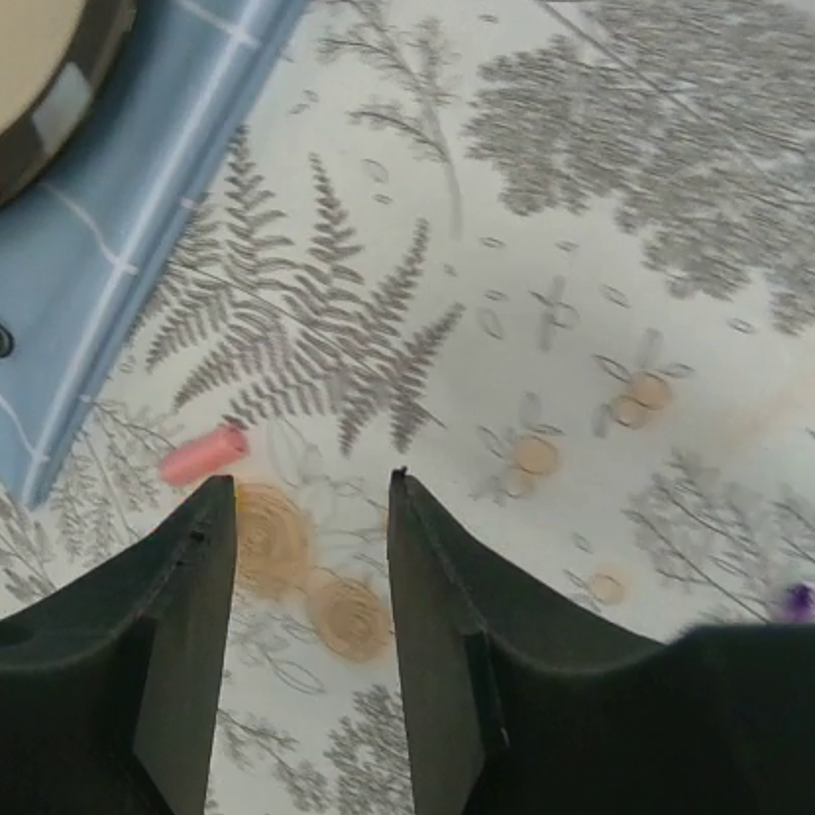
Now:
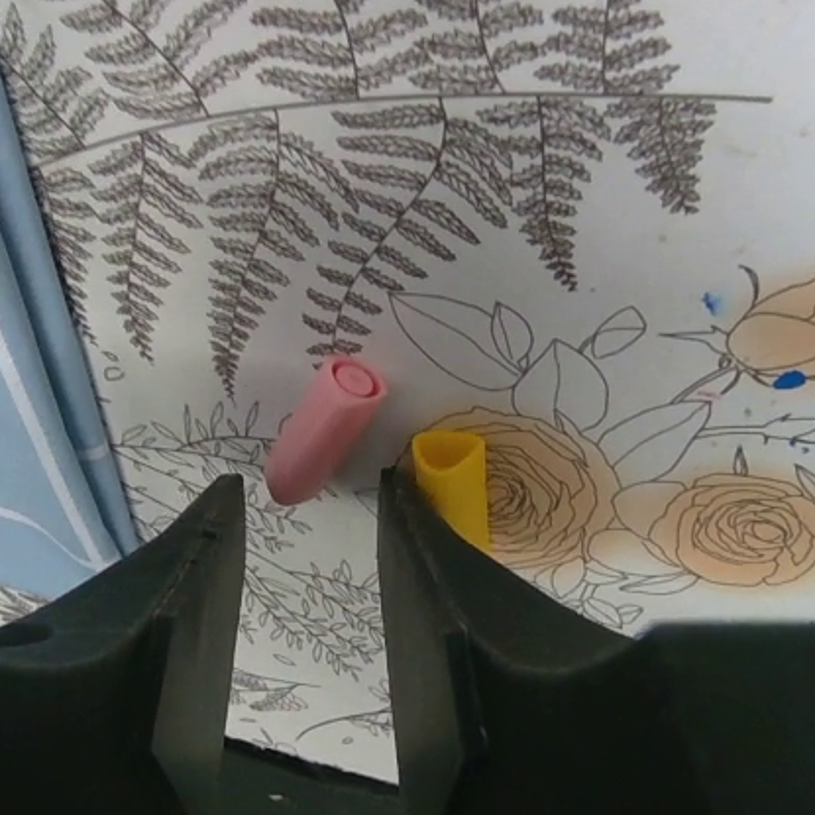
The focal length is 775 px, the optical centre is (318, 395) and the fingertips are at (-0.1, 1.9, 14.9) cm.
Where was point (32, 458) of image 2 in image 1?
[54, 382]
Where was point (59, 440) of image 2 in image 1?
[77, 382]
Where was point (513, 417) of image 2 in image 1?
[288, 502]
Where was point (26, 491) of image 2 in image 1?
[27, 396]
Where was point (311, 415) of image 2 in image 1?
[202, 446]
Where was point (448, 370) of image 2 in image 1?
[276, 462]
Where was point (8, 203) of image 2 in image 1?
[148, 266]
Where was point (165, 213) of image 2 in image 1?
[209, 317]
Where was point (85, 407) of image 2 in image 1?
[99, 374]
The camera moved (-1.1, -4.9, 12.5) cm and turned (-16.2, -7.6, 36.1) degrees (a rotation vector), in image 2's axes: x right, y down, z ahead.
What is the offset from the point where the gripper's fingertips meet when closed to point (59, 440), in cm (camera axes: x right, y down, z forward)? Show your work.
Match in image 1: (77, 382)
Lens distortion: small
Without the rotation = (77, 382) rotated by (16.2, 7.6, -36.1) degrees = (148, 289)
Shift in y = 289 - 440 = -151 px
Pixels from centre = 289 - 395 = -106 px
Depth = (focal length * move down - pixels from centre * move ahead) / shift = (775 * (-4.9) - (-106) * 12.5) / (-151) = (-3797.5 - (-1325)) / (-151) = -2472.5 / (-151) = 16.4 cm
Right of the camera = (x - centre x) * depth / focal length = (59 - 318) * 16.4 / 775 = -5.5 cm
Down from the camera = (y - centre y) * depth / focal length = (440 - 395) * 16.4 / 775 = 1.0 cm
Offset = (right, down, depth) - fingertips = (-5.5, 1.0, 16.4) - (-0.1, 1.9, 14.9) = (-5.4, -0.9, 1.5) cm
Would the fingertips close on that exact spot? no
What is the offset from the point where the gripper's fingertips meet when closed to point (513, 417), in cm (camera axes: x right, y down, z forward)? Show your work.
Match in image 1: (288, 502)
Lens distortion: small
Without the rotation = (288, 502) rotated by (16.2, 7.6, -36.1) degrees = (387, 261)
Shift in y = 261 - 417 = -156 px
Pixels from centre = 261 - 395 = -134 px
Depth = (focal length * move down - pixels from centre * move ahead) / shift = (775 * (-4.9) - (-134) * 12.5) / (-156) = (-3797.5 - (-1675)) / (-156) = -2122.5 / (-156) = 13.6 cm
Right of the camera = (x - centre x) * depth / focal length = (513 - 318) * 13.6 / 775 = 3.4 cm
Down from the camera = (y - centre y) * depth / focal length = (417 - 395) * 13.6 / 775 = 0.4 cm
Offset = (right, down, depth) - fingertips = (3.4, 0.4, 13.6) - (-0.1, 1.9, 14.9) = (3.5, -1.5, -1.3) cm
Would the fingertips close on that exact spot? no
